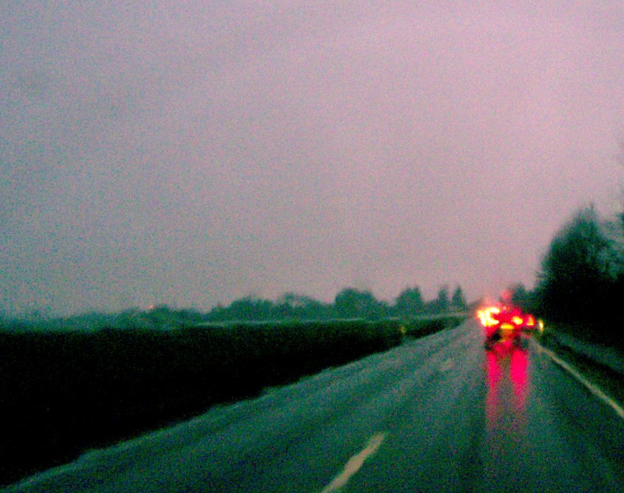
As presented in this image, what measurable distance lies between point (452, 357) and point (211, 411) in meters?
9.25

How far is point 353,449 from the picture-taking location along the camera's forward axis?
245 inches

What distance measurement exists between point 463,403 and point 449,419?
1.47 meters

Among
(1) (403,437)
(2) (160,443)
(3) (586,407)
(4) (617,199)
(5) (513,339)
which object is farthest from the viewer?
(4) (617,199)

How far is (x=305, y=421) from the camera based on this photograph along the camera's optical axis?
27.6 feet

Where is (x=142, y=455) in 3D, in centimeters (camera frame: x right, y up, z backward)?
(-191, -246, -739)

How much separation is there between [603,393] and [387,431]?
468 cm

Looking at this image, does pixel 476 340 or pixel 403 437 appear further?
pixel 476 340

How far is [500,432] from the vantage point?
6.57 m

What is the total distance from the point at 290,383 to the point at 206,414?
4122 mm

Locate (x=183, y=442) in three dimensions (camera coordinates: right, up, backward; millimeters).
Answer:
(-1597, -2529, -7981)

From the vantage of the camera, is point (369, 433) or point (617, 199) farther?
point (617, 199)

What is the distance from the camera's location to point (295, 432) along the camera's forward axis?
305 inches

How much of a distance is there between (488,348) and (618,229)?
7.96 m

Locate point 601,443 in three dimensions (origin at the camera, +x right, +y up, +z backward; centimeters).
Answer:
(308, -212, -545)

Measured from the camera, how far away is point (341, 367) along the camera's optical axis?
17589 mm

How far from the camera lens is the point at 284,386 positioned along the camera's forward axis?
527 inches

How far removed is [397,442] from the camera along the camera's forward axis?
6.57 m

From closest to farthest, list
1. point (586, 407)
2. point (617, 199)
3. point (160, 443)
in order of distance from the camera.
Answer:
point (586, 407), point (160, 443), point (617, 199)

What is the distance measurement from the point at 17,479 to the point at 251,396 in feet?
18.5

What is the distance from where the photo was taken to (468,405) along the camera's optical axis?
8.70m

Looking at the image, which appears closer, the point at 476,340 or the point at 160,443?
the point at 160,443

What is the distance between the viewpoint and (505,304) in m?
23.0
